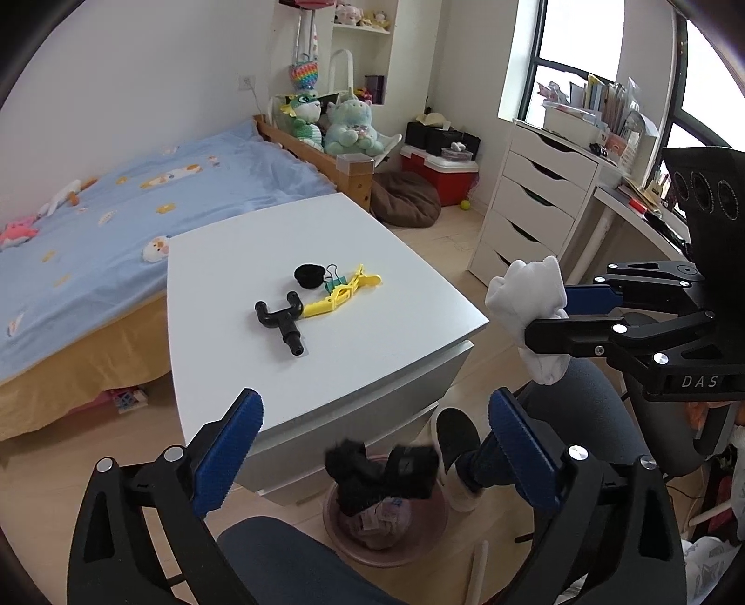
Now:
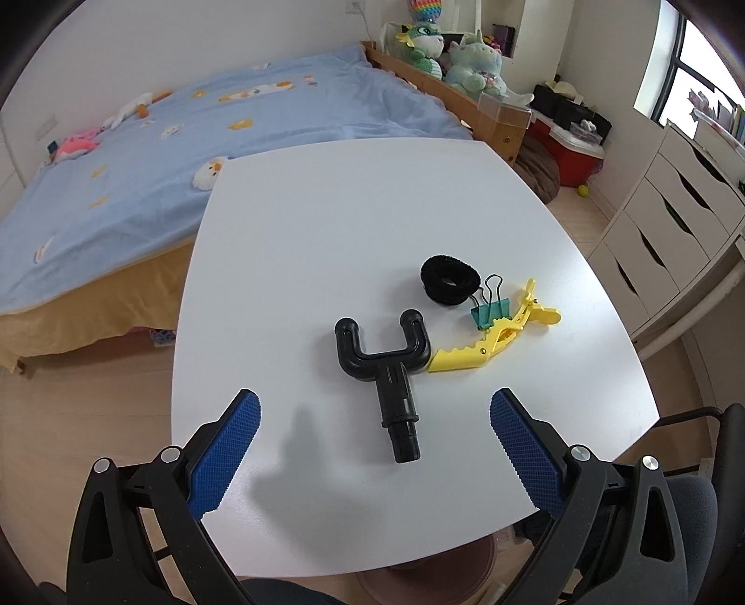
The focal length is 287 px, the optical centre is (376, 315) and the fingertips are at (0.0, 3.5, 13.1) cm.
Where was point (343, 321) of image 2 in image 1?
[258, 302]
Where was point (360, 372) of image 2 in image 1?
[270, 322]
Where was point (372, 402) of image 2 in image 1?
[278, 335]
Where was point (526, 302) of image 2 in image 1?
[355, 275]
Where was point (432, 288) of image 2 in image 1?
[300, 280]
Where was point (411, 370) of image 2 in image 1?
[294, 318]
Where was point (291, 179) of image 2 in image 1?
[217, 244]
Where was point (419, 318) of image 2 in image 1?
[295, 294]
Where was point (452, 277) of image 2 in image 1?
[309, 272]
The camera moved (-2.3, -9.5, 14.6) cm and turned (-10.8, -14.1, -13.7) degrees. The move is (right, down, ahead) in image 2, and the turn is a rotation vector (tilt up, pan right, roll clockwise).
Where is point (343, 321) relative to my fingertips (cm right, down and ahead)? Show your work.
In image 1: (258, 302)
Lens distortion: small
Corrected for the turn = (258, 302) rotated by (10.8, 14.1, 13.7) degrees = (344, 231)
Disparity in y = 231 - 321 = -90 px
Pixels from centre = 231 - 315 = -84 px
Depth = (focal length * move down - pixels from centre * move ahead) / disparity = (287 * (-9.5) - (-84) * 14.6) / (-90) = (-2726.5 - (-1226.4)) / (-90) = -1500.1 / (-90) = 16.7 cm
Right of the camera = (x - centre x) * depth / focal length = (343 - 376) * 16.7 / 287 = -1.9 cm
Down from the camera = (y - centre y) * depth / focal length = (321 - 315) * 16.7 / 287 = 0.3 cm
From the fingertips = (right, down, depth) - fingertips = (-1.9, 0.3, 16.7) - (0.0, 3.5, 13.1) = (-1.9, -3.2, 3.6) cm
Between the fingers? no
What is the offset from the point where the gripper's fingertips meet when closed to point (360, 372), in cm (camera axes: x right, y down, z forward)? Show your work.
In image 1: (270, 322)
Lens distortion: small
Corrected for the turn = (270, 322) rotated by (10.8, 14.1, 13.7) degrees = (351, 253)
Disparity in y = 253 - 372 = -119 px
Pixels from centre = 253 - 315 = -62 px
Depth = (focal length * move down - pixels from centre * move ahead) / disparity = (287 * (-9.5) - (-62) * 14.6) / (-119) = (-2726.5 - (-905.2)) / (-119) = -1821.3 / (-119) = 15.3 cm
Right of the camera = (x - centre x) * depth / focal length = (360 - 376) * 15.3 / 287 = -0.9 cm
Down from the camera = (y - centre y) * depth / focal length = (372 - 315) * 15.3 / 287 = 3.0 cm
From the fingertips = (right, down, depth) - fingertips = (-0.9, 3.0, 15.3) - (0.0, 3.5, 13.1) = (-0.9, -0.5, 2.2) cm
Between the fingers? no
